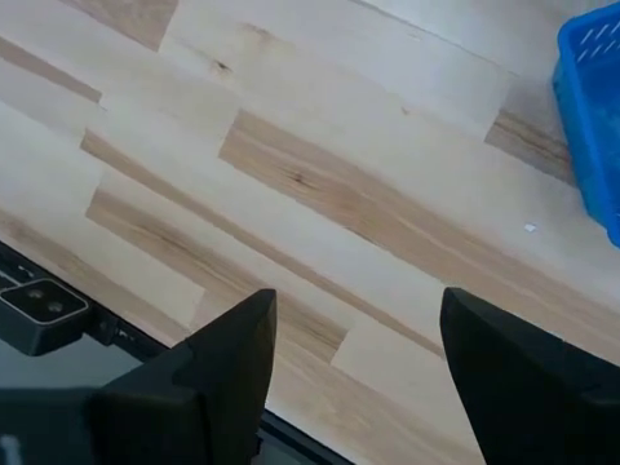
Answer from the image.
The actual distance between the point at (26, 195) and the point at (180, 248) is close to one hundred thirty-six millimetres.
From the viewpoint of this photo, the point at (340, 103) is two hundred seventy-seven millimetres away.
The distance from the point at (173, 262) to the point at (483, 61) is two hundred fifty millimetres.
